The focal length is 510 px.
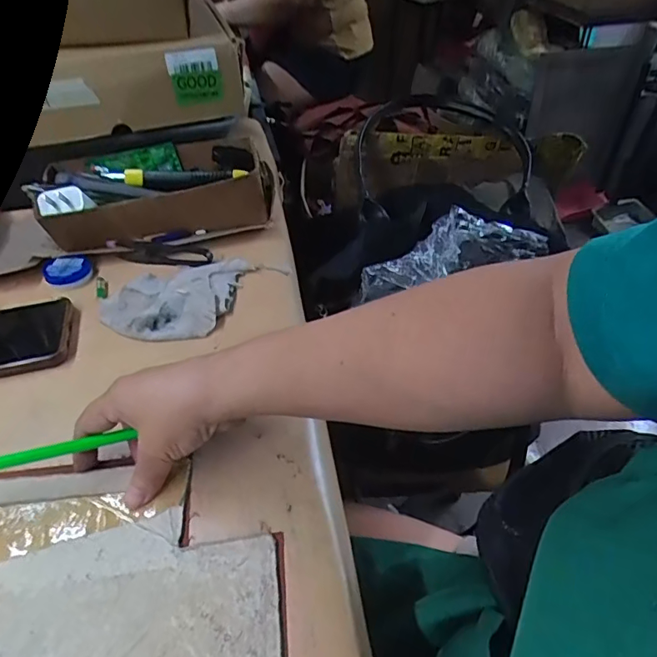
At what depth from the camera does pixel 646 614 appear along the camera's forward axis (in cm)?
11.3

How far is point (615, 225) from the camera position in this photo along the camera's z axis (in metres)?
2.04

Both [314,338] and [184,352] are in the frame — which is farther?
[184,352]

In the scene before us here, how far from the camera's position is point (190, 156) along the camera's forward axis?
0.55 meters

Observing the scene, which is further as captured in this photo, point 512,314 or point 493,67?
point 493,67

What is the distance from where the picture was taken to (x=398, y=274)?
58.3 cm

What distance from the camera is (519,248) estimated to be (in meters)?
0.61

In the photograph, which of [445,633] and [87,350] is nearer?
[445,633]

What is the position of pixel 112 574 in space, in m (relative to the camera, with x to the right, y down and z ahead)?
(-0.122, 0.140, 0.289)

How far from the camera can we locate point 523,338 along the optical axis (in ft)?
0.82

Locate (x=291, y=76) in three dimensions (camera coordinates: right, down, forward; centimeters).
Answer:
(-10.5, -71.4, 143.9)

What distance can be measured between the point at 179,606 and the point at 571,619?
0.22 metres

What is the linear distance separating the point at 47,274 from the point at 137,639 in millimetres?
347

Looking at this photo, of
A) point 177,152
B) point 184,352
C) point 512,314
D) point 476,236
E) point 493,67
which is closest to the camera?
point 512,314

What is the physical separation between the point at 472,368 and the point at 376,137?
510mm

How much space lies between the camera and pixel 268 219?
53.8cm

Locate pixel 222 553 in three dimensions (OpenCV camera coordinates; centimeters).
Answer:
(-6.1, 12.9, 29.3)

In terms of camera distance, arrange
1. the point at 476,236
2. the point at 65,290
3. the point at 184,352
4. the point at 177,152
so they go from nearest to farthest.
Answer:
the point at 184,352
the point at 65,290
the point at 177,152
the point at 476,236

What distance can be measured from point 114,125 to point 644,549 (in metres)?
0.54

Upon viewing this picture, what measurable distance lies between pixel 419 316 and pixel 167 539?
0.20 m

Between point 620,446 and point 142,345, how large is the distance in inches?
13.98

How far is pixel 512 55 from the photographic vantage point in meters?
1.91

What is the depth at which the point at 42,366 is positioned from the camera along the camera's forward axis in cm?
40.4
